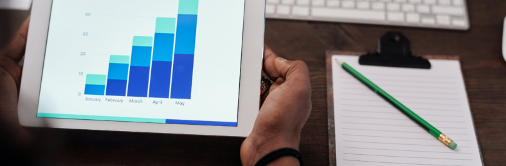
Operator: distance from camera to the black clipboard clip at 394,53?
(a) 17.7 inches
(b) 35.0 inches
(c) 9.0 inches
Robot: a
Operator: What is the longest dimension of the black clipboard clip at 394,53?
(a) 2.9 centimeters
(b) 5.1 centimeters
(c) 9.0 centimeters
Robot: c
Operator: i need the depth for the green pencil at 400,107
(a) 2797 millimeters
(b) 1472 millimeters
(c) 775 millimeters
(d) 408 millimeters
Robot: d
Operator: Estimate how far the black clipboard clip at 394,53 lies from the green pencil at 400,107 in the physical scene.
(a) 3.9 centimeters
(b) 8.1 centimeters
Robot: b
